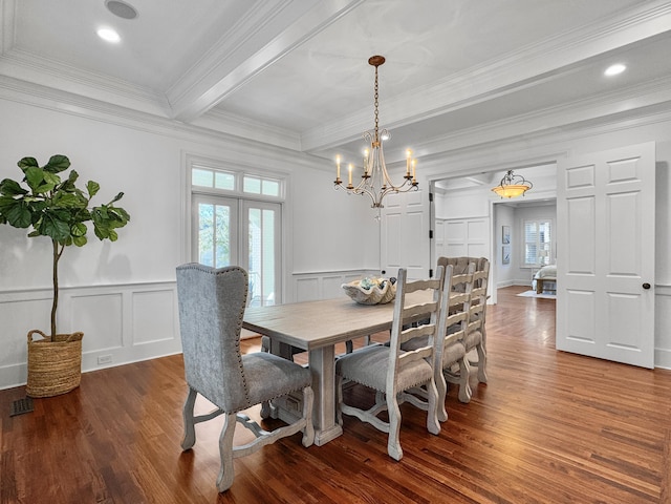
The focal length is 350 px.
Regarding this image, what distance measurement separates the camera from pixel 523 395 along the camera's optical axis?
283cm

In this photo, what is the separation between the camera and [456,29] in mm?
2598

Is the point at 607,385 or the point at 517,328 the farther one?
the point at 517,328

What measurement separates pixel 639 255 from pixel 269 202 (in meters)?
4.28

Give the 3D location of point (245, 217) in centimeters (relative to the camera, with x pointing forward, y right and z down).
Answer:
(468, -119, -45)

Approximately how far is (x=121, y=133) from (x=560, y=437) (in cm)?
457

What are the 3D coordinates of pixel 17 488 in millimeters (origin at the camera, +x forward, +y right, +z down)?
(1729, -1568, 1165)

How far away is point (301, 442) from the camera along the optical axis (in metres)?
2.15

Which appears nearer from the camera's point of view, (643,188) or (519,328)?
(643,188)

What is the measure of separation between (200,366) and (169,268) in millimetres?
2464

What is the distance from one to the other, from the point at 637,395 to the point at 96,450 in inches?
155

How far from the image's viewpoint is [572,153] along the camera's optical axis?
4.06 m

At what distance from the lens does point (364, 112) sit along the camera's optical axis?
4.16 meters

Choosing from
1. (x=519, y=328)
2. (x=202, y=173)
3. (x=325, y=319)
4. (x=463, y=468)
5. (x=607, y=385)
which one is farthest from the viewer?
(x=519, y=328)

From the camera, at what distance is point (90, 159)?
3449 mm

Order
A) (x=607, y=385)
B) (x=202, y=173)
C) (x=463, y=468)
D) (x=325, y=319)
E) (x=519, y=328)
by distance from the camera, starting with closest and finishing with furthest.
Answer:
(x=463, y=468), (x=325, y=319), (x=607, y=385), (x=202, y=173), (x=519, y=328)

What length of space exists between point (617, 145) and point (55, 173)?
548cm

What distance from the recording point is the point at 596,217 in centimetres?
381

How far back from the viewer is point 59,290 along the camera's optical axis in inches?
129

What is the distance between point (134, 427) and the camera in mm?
2320

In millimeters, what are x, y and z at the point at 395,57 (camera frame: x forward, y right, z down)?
(2967, 510, -1645)

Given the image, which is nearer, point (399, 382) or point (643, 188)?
point (399, 382)

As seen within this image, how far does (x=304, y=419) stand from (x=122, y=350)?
255 cm
